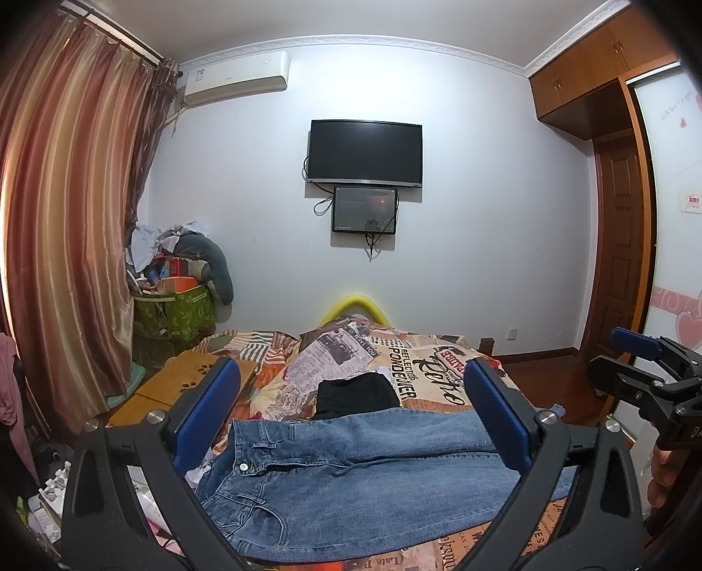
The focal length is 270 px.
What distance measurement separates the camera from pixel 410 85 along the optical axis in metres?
1.495

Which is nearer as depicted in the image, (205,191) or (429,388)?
(429,388)

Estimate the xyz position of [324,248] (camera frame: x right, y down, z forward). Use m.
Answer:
(-0.174, -0.222, 1.731)

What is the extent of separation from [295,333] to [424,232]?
3.657ft

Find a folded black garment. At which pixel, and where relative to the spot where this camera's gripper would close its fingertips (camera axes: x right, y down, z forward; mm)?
(356, 395), offset (14, 266, 545)

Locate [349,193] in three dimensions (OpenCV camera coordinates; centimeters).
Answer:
(-1.6, -55.0, 159.8)

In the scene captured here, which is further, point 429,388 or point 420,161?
point 420,161

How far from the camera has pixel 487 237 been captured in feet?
5.595

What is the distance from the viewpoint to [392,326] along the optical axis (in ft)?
5.991

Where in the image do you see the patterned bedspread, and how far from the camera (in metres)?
(420, 364), 0.852 metres

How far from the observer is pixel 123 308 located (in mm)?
1218

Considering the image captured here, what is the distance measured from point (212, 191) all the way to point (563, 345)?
3.227 m

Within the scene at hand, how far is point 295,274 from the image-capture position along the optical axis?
176.1cm

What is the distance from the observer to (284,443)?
1.477 ft

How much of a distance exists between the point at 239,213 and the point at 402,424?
165.9cm

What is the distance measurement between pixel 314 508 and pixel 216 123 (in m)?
2.197

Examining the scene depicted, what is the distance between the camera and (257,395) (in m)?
0.749

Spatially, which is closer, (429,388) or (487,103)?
(429,388)

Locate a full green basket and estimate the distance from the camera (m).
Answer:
(175,307), 1.327 m

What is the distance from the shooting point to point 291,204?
1678mm
